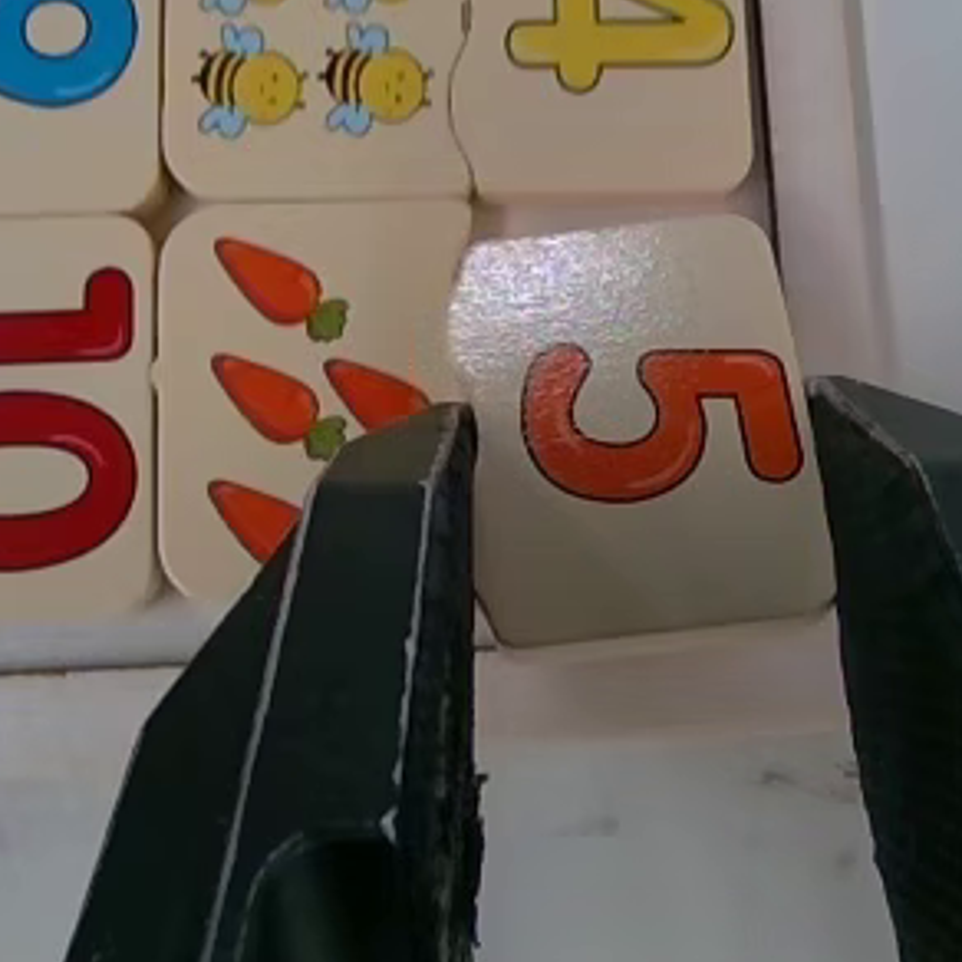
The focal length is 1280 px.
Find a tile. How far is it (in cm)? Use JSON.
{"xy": [650, 485], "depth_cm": 9.6}
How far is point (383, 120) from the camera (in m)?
0.118
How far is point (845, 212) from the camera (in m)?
0.119
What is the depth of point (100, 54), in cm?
11.8
